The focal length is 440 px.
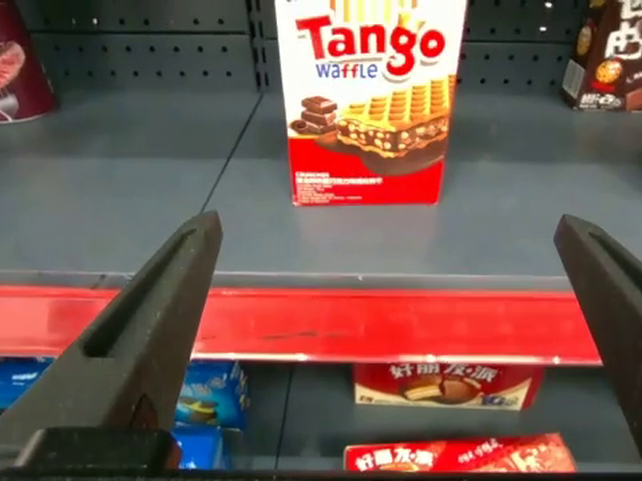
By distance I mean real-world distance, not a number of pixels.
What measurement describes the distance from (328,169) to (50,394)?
222 mm

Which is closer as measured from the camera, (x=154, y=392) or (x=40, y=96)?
(x=154, y=392)

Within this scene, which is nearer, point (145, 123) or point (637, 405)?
point (637, 405)

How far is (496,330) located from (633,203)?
5.92 inches

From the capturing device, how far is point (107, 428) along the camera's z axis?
0.064 meters

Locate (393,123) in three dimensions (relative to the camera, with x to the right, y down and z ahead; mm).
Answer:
(44, -69, 257)

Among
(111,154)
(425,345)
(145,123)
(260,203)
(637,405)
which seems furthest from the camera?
(145,123)

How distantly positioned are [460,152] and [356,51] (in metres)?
0.155

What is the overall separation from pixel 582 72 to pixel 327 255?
331 mm

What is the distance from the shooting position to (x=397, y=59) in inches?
9.23

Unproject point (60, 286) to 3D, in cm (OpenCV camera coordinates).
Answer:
(-14.5, 2.6, 26.1)

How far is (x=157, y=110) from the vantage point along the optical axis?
44.8 centimetres

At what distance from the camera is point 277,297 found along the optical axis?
239 mm

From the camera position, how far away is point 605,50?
382mm

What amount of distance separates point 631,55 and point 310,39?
1.110 feet

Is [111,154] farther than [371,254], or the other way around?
[111,154]

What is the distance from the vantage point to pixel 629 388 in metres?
0.086

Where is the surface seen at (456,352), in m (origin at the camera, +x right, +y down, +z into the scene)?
(0.075, 0.062, 0.237)

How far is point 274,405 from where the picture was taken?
0.651 metres

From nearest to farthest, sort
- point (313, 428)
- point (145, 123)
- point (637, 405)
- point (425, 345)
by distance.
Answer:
point (637, 405) < point (425, 345) < point (145, 123) < point (313, 428)

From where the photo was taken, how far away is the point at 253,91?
1.570 ft

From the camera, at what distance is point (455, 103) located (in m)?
0.433

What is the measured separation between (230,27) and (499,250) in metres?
0.351
